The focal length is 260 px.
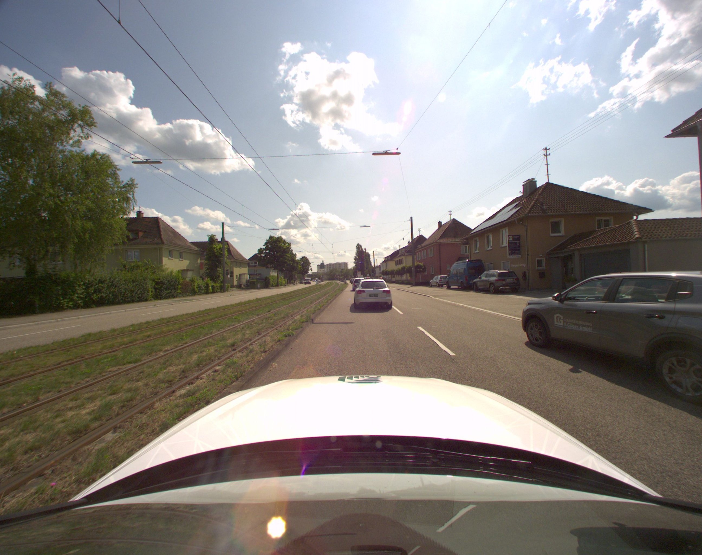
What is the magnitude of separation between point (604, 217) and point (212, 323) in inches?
1055

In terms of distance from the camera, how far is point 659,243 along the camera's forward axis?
13.0 metres

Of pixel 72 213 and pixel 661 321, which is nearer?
pixel 661 321

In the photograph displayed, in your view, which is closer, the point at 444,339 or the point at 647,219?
the point at 444,339

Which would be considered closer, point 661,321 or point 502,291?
point 661,321

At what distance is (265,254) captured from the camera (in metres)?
62.3

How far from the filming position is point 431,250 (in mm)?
44675

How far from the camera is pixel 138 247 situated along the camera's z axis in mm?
32857

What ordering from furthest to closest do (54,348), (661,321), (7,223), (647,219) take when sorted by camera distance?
(7,223) → (647,219) → (54,348) → (661,321)

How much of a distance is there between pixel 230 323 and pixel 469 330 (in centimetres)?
771

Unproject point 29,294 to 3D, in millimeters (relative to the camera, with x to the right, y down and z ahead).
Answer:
(-20623, 1155, 16574)

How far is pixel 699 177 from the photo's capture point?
9863 millimetres

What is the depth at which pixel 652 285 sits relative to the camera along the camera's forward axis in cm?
382

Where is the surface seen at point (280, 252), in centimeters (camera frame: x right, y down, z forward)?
(-1809, -557, 6317)

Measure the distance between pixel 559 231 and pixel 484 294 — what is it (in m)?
8.07

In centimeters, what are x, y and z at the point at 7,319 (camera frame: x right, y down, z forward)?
(-1972, 245, 1489)

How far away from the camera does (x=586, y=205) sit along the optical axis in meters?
19.8

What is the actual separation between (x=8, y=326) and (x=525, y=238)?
30991mm

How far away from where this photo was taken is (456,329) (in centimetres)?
750

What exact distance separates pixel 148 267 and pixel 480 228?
34227 millimetres

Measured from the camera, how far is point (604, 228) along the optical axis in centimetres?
1728

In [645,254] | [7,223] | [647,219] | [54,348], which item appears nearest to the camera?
[54,348]

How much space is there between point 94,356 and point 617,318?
31.7 ft
